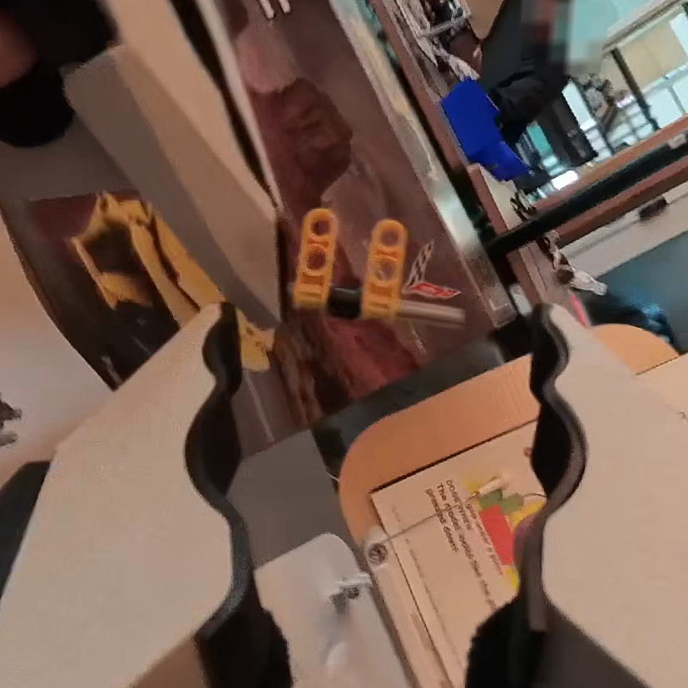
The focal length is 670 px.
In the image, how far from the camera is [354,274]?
0.38m

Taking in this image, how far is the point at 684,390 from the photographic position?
1.326ft

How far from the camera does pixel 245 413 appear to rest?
420 millimetres

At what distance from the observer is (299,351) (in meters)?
0.40

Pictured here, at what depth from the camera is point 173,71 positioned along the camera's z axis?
0.423 ft
